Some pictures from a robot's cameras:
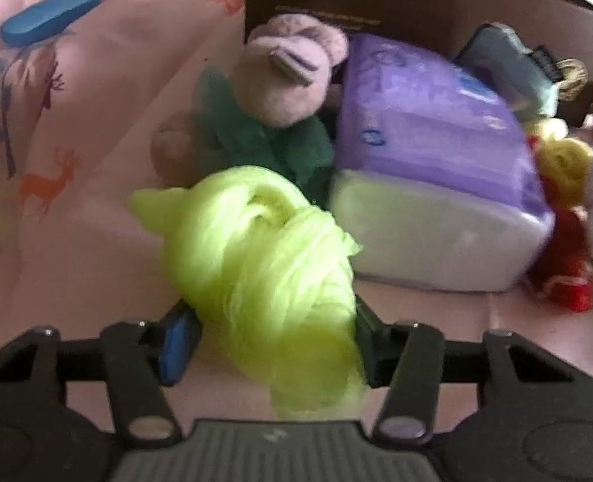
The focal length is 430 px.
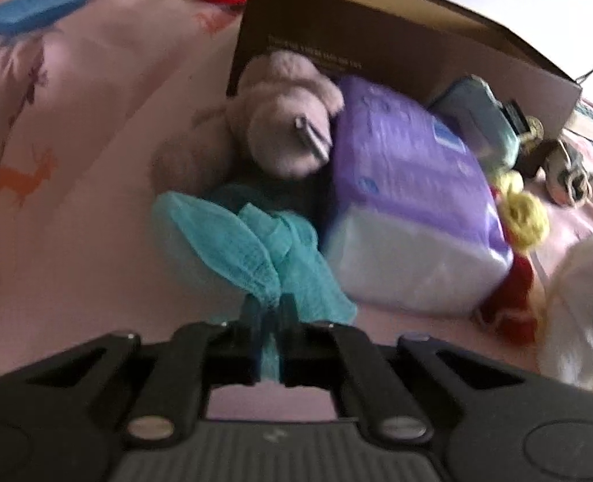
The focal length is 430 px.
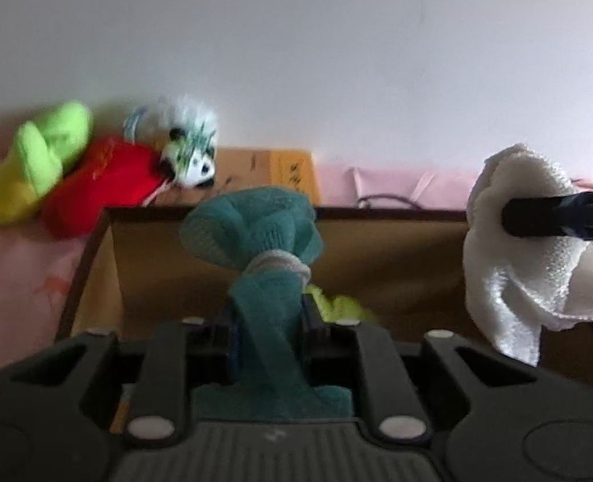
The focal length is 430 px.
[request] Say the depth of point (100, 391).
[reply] 7.3 cm.
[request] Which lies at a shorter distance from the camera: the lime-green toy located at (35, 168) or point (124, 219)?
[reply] Point (124, 219).
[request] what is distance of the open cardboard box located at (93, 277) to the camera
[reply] 22.6 cm.
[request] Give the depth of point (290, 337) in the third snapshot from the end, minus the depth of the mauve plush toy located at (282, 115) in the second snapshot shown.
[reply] -7.5 cm.
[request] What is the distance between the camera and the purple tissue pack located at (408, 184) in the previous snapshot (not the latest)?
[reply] 20.5 cm.
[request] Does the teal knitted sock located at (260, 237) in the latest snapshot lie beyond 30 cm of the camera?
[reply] No.
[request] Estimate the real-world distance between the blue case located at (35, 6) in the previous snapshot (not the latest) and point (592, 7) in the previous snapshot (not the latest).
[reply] 95.5 cm.
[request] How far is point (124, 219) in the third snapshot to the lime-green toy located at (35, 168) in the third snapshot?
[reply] 17.8 cm.
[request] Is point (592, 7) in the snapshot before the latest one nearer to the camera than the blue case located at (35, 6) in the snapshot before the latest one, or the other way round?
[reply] The blue case located at (35, 6) in the snapshot before the latest one.
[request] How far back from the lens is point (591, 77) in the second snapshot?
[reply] 70.6 cm.
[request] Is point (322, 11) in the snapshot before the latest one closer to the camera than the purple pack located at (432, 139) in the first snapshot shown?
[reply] No.
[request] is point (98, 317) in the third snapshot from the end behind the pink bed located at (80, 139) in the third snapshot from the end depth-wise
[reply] No.
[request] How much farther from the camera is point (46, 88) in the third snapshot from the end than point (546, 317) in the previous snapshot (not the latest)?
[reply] 11.2 cm.
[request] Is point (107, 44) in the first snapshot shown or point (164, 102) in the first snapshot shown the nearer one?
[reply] Point (164, 102) in the first snapshot shown.
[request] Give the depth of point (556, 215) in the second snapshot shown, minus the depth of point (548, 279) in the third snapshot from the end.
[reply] 17.1 cm.
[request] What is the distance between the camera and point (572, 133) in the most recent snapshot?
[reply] 56.7 cm.
